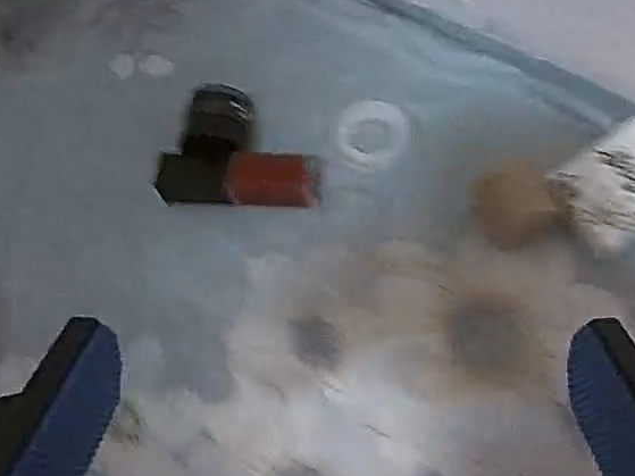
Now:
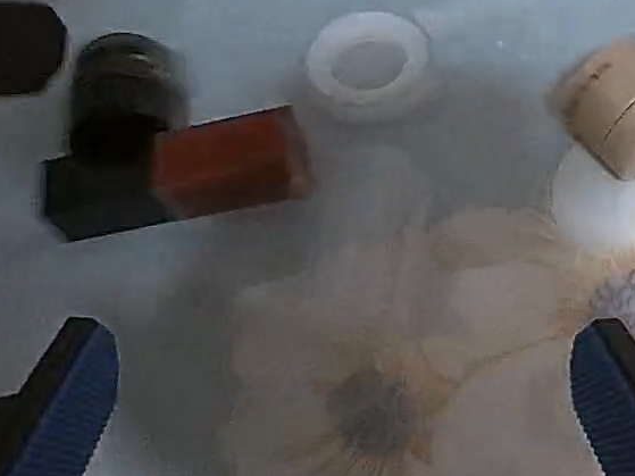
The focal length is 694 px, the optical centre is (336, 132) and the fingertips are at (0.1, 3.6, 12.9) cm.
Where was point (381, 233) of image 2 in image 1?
[347, 242]
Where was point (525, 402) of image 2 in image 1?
[402, 361]
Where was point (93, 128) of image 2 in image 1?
[197, 141]
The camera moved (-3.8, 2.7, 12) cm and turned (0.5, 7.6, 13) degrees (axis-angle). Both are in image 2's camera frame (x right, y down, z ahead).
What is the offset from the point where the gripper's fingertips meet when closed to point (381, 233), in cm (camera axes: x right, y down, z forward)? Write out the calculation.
Match in image 1: (347, 242)
Lens distortion: small
With the camera's turn undone = (347, 242) rotated by (-0.5, -7.6, -13) degrees = (281, 254)
Parallax in x = 281 - 381 = -100 px
Pixels from centre = 281 - 336 = -55 px
Depth = (focal length * move right - pixels from centre * move ahead) / parallax = (694 * (-3.8) - (-55) * 12) / (-100) = (-2637.2 - (-660)) / (-100) = -1977.2 / (-100) = 19.8 cm
Right of the camera = (x - centre x) * depth / focal length = (381 - 336) * 19.8 / 694 = 1.3 cm
Down from the camera = (y - centre y) * depth / focal length = (233 - 132) * 19.8 / 694 = 2.9 cm
Offset = (right, down, depth) - fingertips = (1.3, 2.9, 19.8) - (0.1, 3.6, 12.9) = (1.2, -0.7, 6.9) cm
Between the fingers? no
